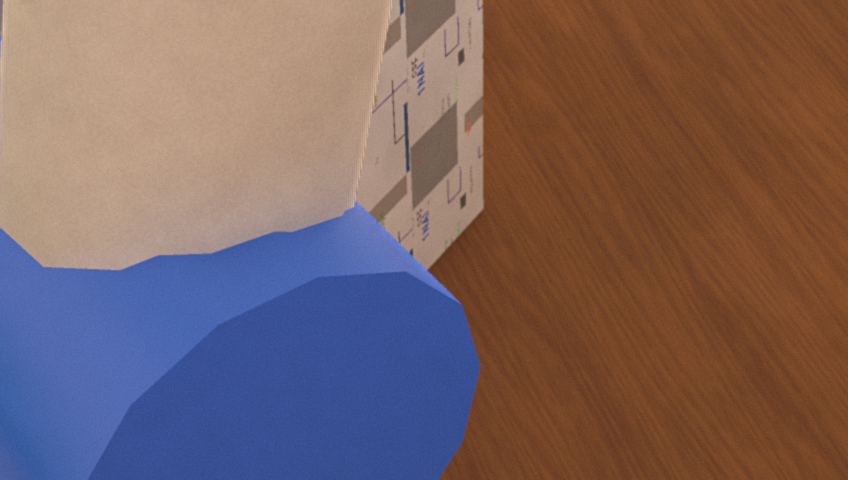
Would you say the spot at pixel column 491, row 105 lies more than 60 inches from where the camera is?
1) Yes
2) No
2
From the camera's point of view, is the spot at pixel column 182, row 140 or the spot at pixel column 686, row 264 farther away?
1) the spot at pixel column 182, row 140
2) the spot at pixel column 686, row 264
2
Which object, the spot at pixel column 210, row 268 or the spot at pixel column 525, row 170, has more distance to the camera?
1) the spot at pixel column 525, row 170
2) the spot at pixel column 210, row 268
1
camera to the spot at pixel column 430, row 376 distance pls
1) 16.6 inches
2) 7.6 inches
3) 79.3 inches
4) 36.3 inches
1
I'm wondering how far the spot at pixel column 430, row 376 is from the spot at pixel column 525, row 170.
1) 19.0 inches
2) 13.0 inches
2
So how far away from us is the spot at pixel column 441, row 178 in this picture?
1) 26.9 inches
2) 14.4 inches
1
